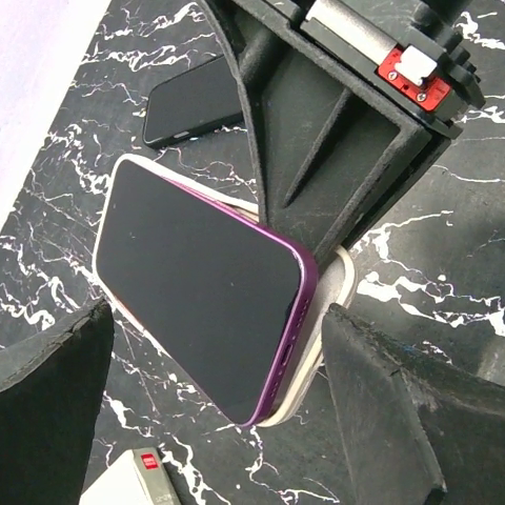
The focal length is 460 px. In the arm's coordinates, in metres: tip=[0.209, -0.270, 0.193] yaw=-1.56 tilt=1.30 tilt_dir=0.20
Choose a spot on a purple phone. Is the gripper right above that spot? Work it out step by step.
Purple phone: at (205, 278)
Spot straight below the gripper: (245, 321)
Offset right in the image ~ -0.021 m
Offset up in the image ~ 0.020 m
Image right, in the arm's axes = (cos(yaw), sin(yaw)) = (cos(-1.56), sin(-1.56)) = (0.011, -1.000)
Image up, in the arm's axes = (-sin(yaw), cos(yaw)) = (1.000, 0.011)
Move = offset right * image right + offset up * image up = -0.021 * (0.011, -1.000) + 0.020 * (1.000, 0.011) = (0.020, 0.021) m
Target = tip + move = (0.209, -0.270) + (0.020, 0.021) = (0.229, -0.249) m
Distance to move = sqrt(0.020**2 + 0.021**2) = 0.029 m
Lined up (within 0.02 m)? 0.029 >= 0.02, so no
